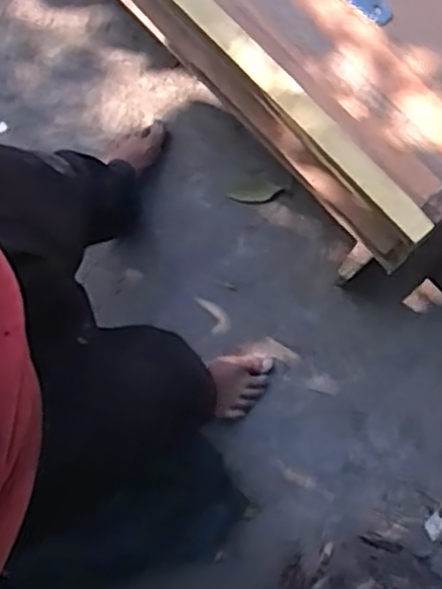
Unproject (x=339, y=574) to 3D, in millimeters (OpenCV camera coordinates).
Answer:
(171, 386, 1035)

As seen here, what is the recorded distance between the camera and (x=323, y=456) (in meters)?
1.237

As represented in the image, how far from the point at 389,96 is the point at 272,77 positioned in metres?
0.169

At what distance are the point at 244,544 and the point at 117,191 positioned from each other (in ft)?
2.042

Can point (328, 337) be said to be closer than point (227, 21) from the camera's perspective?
No

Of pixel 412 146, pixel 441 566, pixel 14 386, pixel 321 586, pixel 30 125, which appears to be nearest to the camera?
pixel 14 386

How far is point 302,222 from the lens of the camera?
1283 mm

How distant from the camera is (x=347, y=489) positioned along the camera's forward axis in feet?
4.019

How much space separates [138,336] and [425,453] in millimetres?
597

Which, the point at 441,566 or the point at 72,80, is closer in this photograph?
the point at 441,566

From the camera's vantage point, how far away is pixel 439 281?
1196 mm

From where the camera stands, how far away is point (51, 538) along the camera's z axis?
1231mm

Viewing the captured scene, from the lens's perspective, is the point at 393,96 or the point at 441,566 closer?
the point at 393,96

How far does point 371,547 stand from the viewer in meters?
1.120

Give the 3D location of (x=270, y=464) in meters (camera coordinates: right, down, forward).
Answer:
(0.093, 0.285, 1.265)

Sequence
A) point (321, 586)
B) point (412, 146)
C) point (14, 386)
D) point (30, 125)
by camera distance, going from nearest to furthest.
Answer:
point (14, 386) < point (412, 146) < point (321, 586) < point (30, 125)

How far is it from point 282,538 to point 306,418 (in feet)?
0.624

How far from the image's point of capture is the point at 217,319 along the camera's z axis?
1308 millimetres

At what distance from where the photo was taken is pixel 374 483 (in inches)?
47.45

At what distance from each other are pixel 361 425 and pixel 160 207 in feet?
1.766

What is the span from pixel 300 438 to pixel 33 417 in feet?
2.513

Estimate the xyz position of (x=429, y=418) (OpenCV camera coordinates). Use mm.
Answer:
(353, 208, 1189)

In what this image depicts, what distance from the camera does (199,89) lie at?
1.325m
